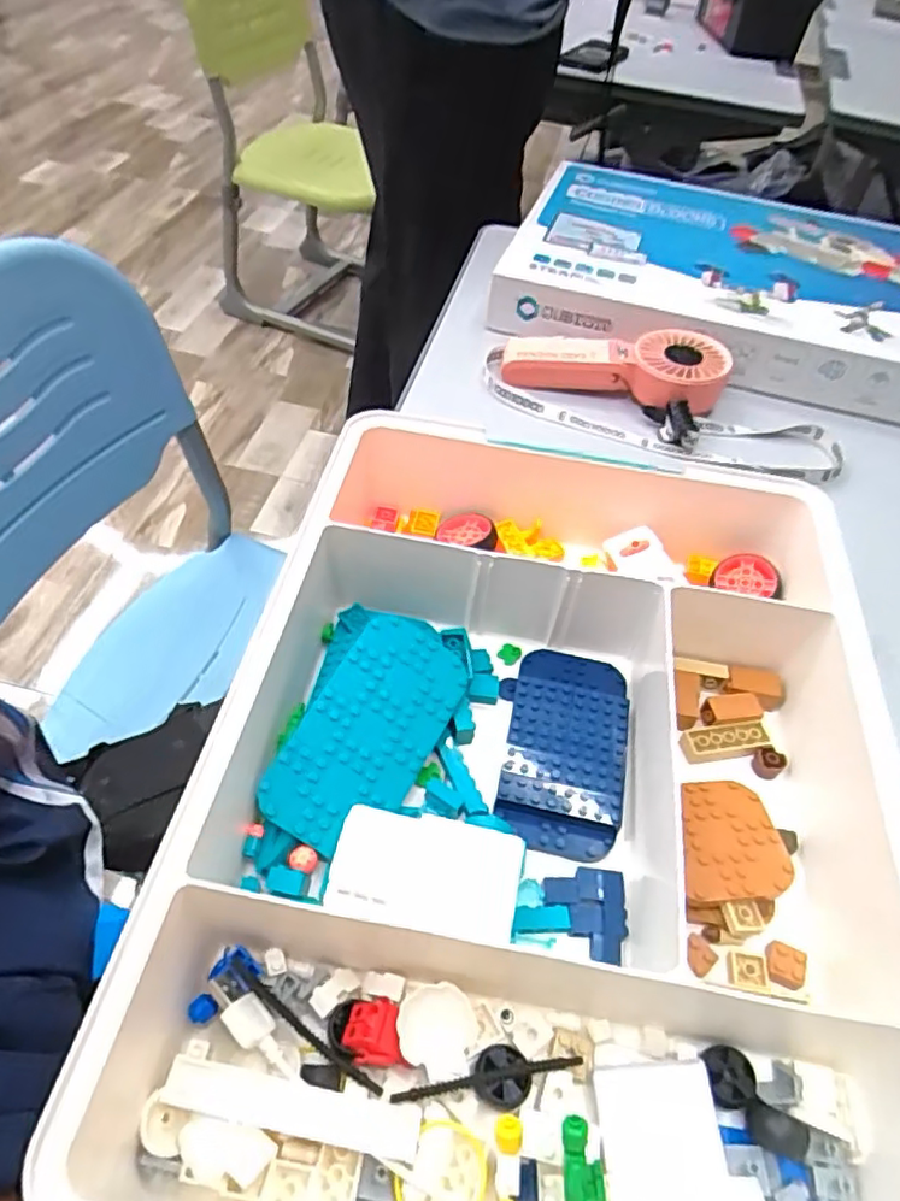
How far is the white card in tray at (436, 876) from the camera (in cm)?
31.9
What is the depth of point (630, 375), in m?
0.603
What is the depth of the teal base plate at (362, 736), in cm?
37.2
